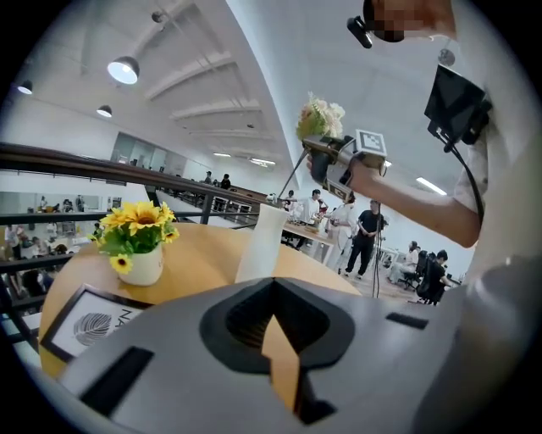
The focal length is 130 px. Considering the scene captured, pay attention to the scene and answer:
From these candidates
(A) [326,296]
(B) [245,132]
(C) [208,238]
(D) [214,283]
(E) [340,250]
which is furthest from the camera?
(B) [245,132]

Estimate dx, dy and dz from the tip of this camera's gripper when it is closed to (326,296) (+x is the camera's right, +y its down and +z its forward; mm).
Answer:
(26, -4, -40)

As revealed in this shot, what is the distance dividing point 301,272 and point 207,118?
5.060 m

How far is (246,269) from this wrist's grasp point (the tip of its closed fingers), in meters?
0.183

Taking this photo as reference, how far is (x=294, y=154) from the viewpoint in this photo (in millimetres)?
2724

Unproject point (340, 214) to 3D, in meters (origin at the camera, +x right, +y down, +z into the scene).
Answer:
(1.101, -0.039, 1.927)

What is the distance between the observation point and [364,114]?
6.112 ft

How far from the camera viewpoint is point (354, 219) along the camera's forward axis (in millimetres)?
1816

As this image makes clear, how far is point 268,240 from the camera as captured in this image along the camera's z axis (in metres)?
0.270

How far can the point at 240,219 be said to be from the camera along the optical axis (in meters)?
3.409

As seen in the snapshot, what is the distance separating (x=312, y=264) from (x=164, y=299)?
58.6 cm

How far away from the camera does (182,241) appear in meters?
0.413

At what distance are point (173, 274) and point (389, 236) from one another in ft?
19.730

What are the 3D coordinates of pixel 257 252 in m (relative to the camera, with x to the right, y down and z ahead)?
(-0.030, 0.075, 0.268)

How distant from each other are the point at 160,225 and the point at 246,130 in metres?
4.651

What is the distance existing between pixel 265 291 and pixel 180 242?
453 millimetres

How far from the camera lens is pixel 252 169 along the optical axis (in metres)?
5.329

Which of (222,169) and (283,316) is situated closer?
(283,316)

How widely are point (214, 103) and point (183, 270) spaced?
425.3 centimetres

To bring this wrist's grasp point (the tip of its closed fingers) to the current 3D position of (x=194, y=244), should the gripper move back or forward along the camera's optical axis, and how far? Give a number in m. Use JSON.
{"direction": "forward", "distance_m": 0.319}

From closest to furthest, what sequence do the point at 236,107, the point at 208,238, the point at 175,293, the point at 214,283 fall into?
the point at 175,293
the point at 214,283
the point at 208,238
the point at 236,107

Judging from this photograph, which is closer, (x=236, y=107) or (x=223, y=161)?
(x=236, y=107)

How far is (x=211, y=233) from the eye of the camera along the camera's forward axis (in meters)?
0.605

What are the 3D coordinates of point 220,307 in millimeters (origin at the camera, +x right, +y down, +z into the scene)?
(-27, 48, 57)

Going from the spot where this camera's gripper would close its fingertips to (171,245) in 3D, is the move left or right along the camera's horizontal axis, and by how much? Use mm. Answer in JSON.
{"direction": "left", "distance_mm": 342}

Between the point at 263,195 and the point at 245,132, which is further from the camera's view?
the point at 263,195

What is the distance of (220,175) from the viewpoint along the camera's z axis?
5.238 metres
